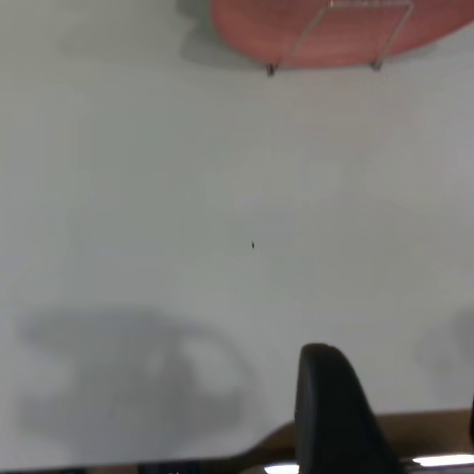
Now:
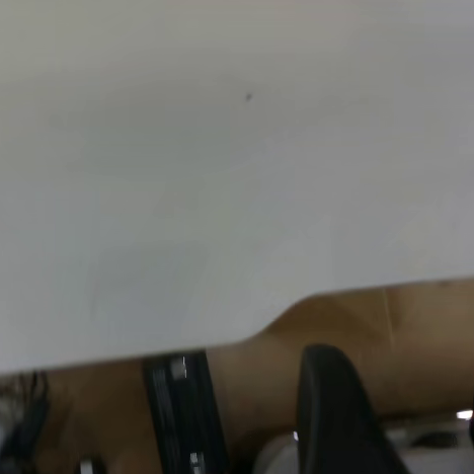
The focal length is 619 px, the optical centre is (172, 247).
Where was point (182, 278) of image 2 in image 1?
[202, 434]
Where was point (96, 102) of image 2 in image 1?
[134, 263]
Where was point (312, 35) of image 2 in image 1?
[330, 217]
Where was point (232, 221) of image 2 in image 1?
[249, 385]
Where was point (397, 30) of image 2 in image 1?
[405, 219]
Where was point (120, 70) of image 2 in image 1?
[156, 234]
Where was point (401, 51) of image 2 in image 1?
[408, 239]
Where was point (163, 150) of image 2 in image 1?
[191, 313]
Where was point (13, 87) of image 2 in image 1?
[60, 242]
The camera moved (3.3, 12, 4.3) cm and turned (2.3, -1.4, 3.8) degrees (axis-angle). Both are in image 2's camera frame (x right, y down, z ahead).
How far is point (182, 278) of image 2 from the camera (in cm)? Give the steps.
Match in image 1: (202, 434)
Lens distortion: small
With the camera's turn undone = (202, 434) rotated by (-2.3, 1.4, -3.8) degrees = (231, 459)
Shift in y = 459 - 278 = 181 px
Pixels from centre = 459 - 247 = 212 px
Depth = (focal length × move down - pixels from centre × move ahead) / shift = (619 × 12 - 212 × 4.3) / 181 = (7428 - 911.6) / 181 = 6516.4 / 181 = 36.0 cm
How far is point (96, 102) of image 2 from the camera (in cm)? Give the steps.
Match in image 1: (134, 263)
Lens distortion: small
With the camera's turn undone = (134, 263) rotated by (-2.3, 1.4, -3.8) degrees = (151, 290)
Shift in y = 290 - 102 = 188 px
Pixels from centre = 290 - 247 = 43 px
Depth = (focal length × move down - pixels from centre × move ahead) / shift = (619 × 12 - 43 × 4.3) / 188 = (7428 - 184.9) / 188 = 7243.1 / 188 = 38.5 cm
